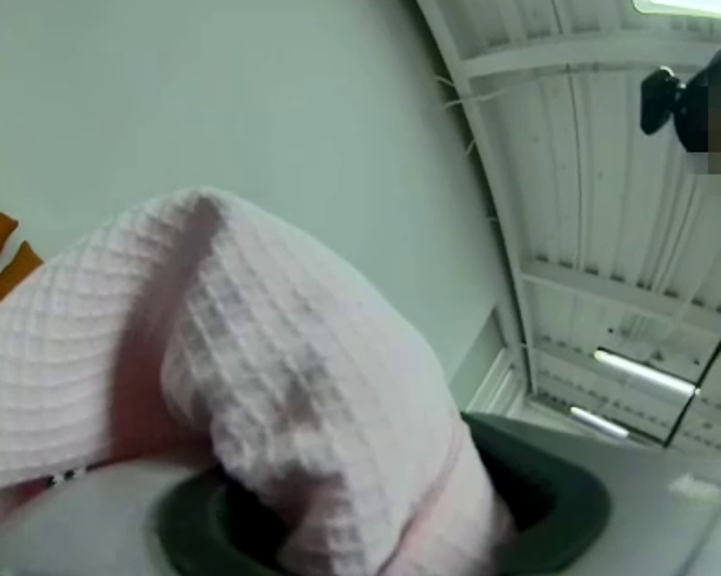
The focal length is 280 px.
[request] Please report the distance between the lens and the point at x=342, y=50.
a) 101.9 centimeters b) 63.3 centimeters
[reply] a)
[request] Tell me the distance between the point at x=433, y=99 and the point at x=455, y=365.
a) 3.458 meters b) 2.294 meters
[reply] b)
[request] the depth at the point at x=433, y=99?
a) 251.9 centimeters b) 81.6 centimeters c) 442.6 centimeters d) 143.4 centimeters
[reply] d)
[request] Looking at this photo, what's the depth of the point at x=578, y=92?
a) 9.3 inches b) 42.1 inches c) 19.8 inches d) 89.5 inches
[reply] b)
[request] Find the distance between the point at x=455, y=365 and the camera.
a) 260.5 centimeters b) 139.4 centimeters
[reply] a)
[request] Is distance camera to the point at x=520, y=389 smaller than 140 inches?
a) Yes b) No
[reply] b)
